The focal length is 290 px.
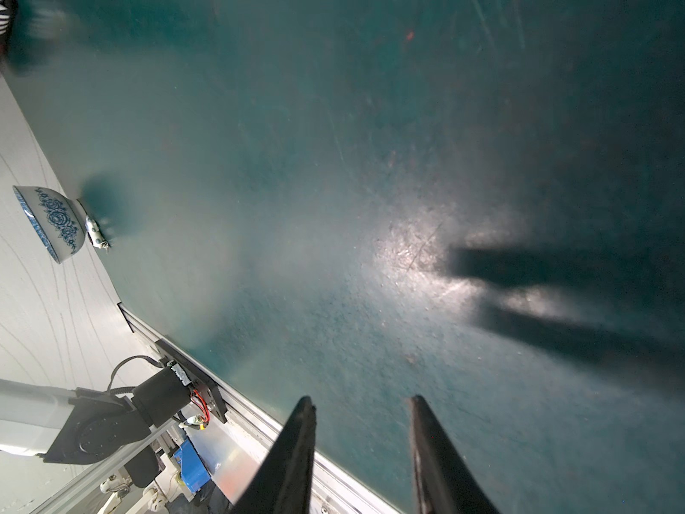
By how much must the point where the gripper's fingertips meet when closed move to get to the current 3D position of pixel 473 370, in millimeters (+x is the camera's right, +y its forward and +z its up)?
(51, 22, 5)

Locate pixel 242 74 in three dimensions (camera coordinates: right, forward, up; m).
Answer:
(-0.047, 0.135, 0.080)

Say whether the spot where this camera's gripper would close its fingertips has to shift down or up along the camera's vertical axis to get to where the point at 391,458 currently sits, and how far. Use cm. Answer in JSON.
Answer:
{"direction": "down", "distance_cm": 7.1}

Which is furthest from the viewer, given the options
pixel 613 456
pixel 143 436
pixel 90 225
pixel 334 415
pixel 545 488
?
pixel 90 225

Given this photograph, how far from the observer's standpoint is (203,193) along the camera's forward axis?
0.204 metres

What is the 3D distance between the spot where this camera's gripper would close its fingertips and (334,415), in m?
0.129

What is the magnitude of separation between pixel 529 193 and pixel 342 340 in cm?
12.0

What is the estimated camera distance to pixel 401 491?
19.2 cm

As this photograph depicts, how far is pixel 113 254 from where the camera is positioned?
0.482 metres

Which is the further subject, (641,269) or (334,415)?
(334,415)

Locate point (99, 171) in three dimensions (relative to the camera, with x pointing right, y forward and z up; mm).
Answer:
(-284, 346, 94)

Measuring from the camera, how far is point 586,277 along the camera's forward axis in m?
0.079

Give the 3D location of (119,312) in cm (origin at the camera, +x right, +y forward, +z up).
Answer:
(-47.2, 63.1, -10.9)

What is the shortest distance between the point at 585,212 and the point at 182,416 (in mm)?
615

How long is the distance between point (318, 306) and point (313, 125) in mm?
93

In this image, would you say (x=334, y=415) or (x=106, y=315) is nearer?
(x=334, y=415)

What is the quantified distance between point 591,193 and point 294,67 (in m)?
0.109

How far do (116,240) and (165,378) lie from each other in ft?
0.653

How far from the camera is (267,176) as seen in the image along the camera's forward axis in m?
0.152

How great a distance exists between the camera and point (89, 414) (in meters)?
0.359

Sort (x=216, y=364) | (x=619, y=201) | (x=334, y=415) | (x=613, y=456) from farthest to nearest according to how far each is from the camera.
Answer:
(x=216, y=364) → (x=334, y=415) → (x=613, y=456) → (x=619, y=201)

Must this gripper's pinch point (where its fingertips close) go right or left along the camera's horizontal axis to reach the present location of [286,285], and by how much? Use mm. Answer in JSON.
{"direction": "left", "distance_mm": 37}

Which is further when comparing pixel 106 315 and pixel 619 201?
pixel 106 315

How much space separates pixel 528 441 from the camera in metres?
0.114

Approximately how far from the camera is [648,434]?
85mm

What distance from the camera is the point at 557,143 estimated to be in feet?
0.236

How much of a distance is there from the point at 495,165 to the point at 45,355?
31.20 inches
